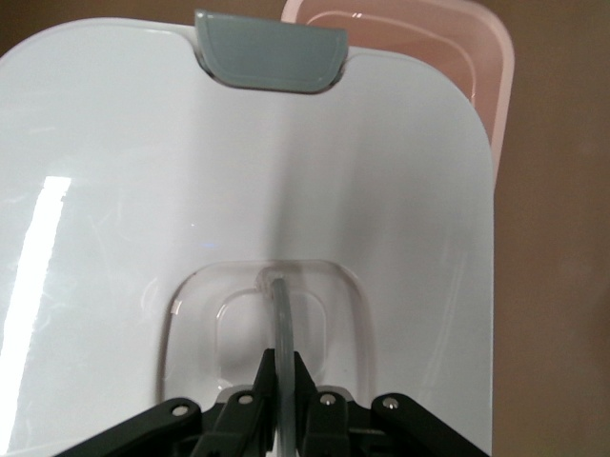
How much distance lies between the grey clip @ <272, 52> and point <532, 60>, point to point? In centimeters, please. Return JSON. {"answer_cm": 51.5}
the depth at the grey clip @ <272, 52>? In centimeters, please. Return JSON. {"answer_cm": 16.4}
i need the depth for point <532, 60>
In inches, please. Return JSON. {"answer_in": 20.5}
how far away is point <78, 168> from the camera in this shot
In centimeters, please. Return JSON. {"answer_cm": 15.4}
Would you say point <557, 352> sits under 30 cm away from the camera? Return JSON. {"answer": false}
